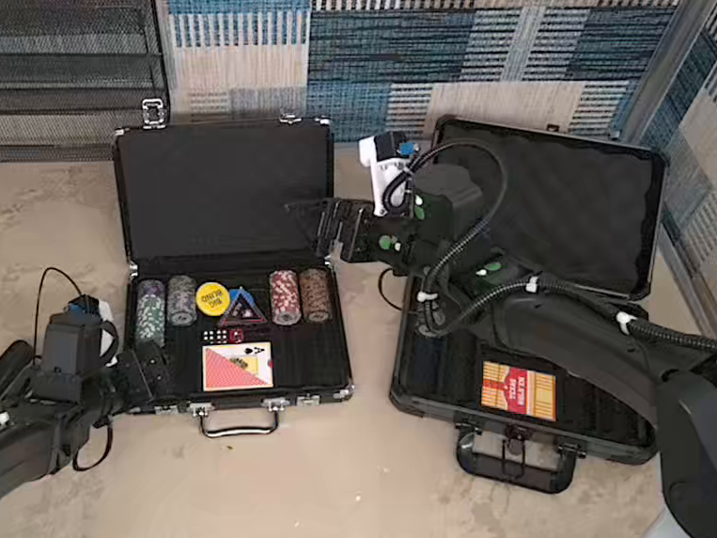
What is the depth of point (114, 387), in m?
0.812
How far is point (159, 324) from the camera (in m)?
0.968
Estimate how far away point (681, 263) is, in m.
1.118
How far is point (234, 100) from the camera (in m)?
1.193
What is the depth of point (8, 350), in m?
0.926
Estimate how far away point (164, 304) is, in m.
0.992
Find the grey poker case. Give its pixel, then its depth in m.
(521, 401), 0.904 m
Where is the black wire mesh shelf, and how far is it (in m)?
(29, 48), 1.116 m
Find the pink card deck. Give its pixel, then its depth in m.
(226, 367), 0.945 m
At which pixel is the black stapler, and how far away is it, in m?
(4, 377), 0.902 m
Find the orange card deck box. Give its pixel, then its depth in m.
(520, 390), 0.915 m
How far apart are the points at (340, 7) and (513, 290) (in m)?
0.578
